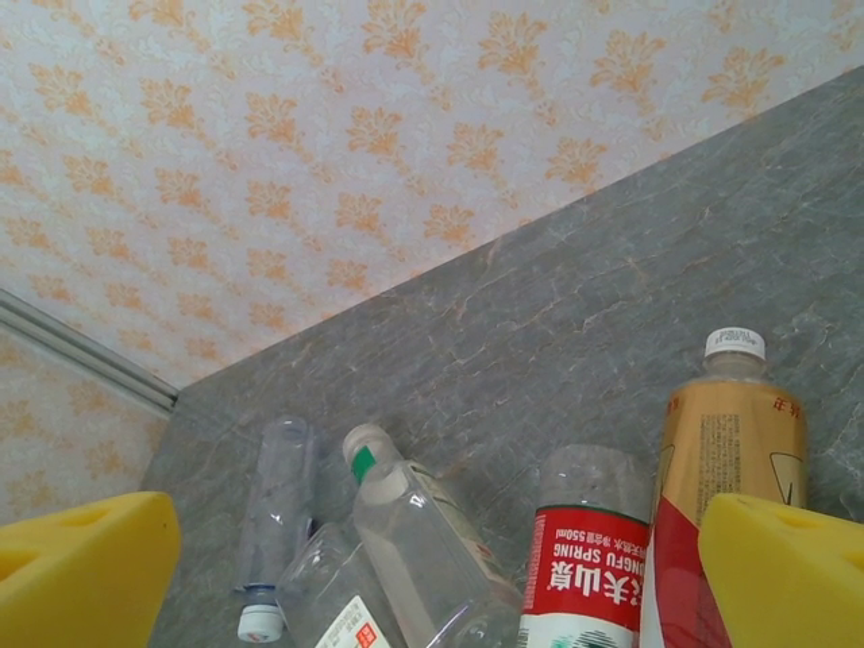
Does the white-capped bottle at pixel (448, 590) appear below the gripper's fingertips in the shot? Yes.
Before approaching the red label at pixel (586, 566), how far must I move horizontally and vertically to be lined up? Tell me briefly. You'd go 2.8 inches to the right and 5.7 inches down.
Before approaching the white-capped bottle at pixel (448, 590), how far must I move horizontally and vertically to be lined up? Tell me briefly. You'd go 0.2 inches to the right and 7.3 inches down.
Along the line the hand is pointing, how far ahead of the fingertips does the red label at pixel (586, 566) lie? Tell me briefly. 4.2 inches ahead.
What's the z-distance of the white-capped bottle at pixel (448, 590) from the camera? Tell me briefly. Roughly 11.3 inches.
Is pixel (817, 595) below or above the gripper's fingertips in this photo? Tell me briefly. In the photo, pixel (817, 595) is below the gripper's fingertips.
